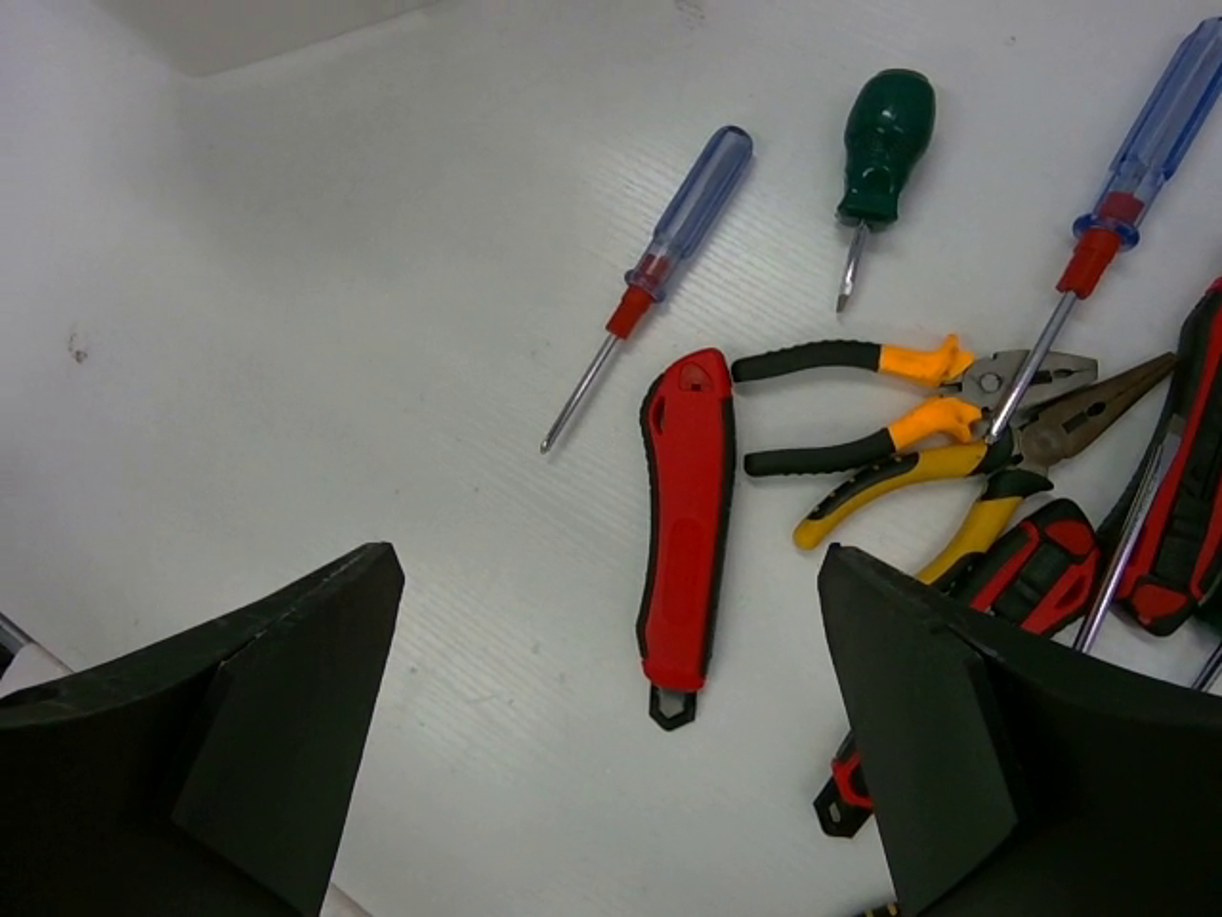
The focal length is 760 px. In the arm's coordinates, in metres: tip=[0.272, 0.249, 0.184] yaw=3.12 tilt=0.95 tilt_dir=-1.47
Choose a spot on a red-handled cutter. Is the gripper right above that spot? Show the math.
Red-handled cutter: pixel (686, 522)
Where the gripper would land: (681, 539)
Offset right in the image ≈ 0.003 m
Offset up in the image ≈ 0.007 m
Image right, in the arm's axes = (cos(yaw), sin(yaw)) = (cos(3.12), sin(3.12)) = (-1.000, 0.022)
Image up, in the arm's axes = (-sin(yaw), cos(yaw)) = (-0.022, -1.000)
Move = offset right · image right + offset up · image up = 0.003 · (-1.000, 0.022) + 0.007 · (-0.022, -1.000) = (-0.003, -0.007) m
New position = tip + move = (0.272, 0.249) + (-0.003, -0.007) = (0.269, 0.242) m
Distance to move = √((-0.003)² + (-0.007)²) = 0.008 m
Lined up (within 0.02 m)? 0.008 < 0.02, so yes
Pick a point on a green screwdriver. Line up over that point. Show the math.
Green screwdriver: pixel (883, 140)
Where the gripper would land: (681, 539)
Offset right in the image ≈ 0.084 m
Offset up in the image ≈ 0.156 m
Image right, in the arm's axes = (cos(yaw), sin(yaw)) = (cos(3.12), sin(3.12)) = (-1.000, 0.022)
Image up, in the arm's axes = (-sin(yaw), cos(yaw)) = (-0.022, -1.000)
Move = offset right · image right + offset up · image up = 0.084 · (-1.000, 0.022) + 0.156 · (-0.022, -1.000) = (-0.087, -0.154) m
New position = tip + move = (0.272, 0.249) + (-0.087, -0.154) = (0.185, 0.095) m
Distance to move = √((-0.087)² + (-0.154)²) = 0.177 m
Lined up before the move (within 0.02 m)? 0.177 ≥ 0.02, so no
